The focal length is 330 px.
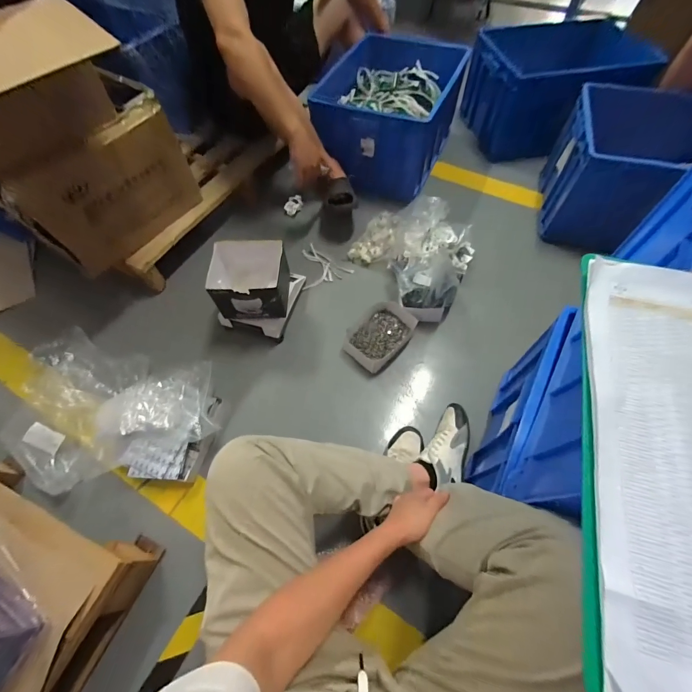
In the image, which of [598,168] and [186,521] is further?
[598,168]

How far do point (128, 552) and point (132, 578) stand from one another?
0.047 meters

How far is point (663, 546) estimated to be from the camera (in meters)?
0.198

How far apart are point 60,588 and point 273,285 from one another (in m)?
0.693

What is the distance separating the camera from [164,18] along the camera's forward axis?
3.367ft

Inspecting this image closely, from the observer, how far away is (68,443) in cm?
79.7

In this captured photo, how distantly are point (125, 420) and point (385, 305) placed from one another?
27.70 inches

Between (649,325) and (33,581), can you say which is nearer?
(649,325)

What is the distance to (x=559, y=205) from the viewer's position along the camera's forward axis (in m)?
1.027

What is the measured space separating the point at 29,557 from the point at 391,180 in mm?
1319

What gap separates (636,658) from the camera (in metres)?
0.175

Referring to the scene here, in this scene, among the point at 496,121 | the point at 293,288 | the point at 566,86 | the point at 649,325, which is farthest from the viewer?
the point at 496,121

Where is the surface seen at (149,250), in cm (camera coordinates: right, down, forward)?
(-59.3, -29.0, 99.5)

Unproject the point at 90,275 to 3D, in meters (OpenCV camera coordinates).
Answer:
(-0.741, -0.203, 0.953)

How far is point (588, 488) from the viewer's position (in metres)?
0.218

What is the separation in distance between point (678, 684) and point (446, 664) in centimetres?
27.0

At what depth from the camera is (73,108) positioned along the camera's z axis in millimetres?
685

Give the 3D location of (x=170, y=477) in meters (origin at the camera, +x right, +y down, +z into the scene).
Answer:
(-0.388, 0.292, 0.727)

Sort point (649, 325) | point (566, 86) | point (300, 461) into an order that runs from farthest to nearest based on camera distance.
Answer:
point (566, 86)
point (300, 461)
point (649, 325)

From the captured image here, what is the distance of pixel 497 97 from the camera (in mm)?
1186

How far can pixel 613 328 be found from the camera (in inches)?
10.45

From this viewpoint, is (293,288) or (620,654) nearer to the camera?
(620,654)

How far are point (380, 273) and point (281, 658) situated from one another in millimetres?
919
